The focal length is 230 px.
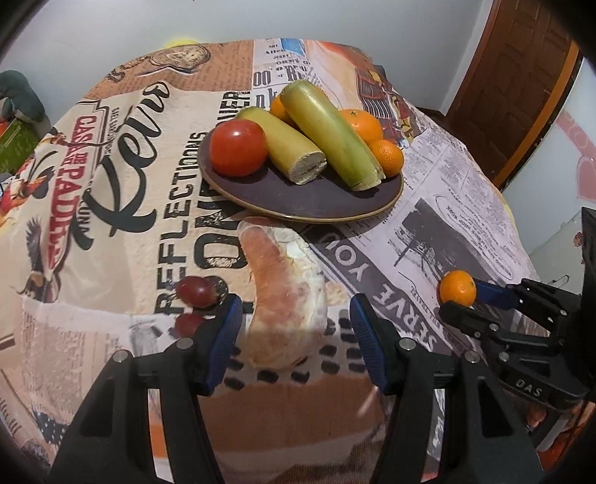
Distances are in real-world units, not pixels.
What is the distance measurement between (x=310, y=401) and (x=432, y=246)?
0.161 metres

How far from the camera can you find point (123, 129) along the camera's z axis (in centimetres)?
18.7

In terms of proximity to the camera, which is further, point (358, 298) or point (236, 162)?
point (236, 162)

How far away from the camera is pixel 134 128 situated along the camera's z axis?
0.198 m

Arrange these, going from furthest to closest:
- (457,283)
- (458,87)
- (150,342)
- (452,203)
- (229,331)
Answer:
(458,87) > (452,203) > (457,283) > (150,342) > (229,331)

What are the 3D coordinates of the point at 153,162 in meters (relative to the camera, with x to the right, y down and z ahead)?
(-0.149, -0.081, 0.195)

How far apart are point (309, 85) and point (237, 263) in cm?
15.7

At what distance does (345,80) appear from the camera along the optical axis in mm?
324

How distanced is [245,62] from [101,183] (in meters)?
0.355

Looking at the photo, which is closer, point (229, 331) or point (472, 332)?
point (229, 331)

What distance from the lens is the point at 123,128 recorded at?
18.8 cm

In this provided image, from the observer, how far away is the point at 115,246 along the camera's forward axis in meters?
0.142

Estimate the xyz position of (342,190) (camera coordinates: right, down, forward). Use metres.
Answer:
(0.039, -0.045, 0.195)

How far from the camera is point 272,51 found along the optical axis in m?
0.365

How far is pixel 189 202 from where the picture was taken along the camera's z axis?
17.0 centimetres

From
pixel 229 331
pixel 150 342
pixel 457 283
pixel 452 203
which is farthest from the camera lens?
pixel 452 203

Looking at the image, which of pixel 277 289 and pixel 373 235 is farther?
pixel 373 235

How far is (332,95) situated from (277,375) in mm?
357

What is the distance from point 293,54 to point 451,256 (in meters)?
0.448

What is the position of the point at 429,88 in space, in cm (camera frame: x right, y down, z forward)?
(110.0, -127.7, 139.7)

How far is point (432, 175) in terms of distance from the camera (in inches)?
9.29

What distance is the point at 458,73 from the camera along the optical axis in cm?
121.5

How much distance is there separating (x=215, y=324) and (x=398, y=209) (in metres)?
0.183
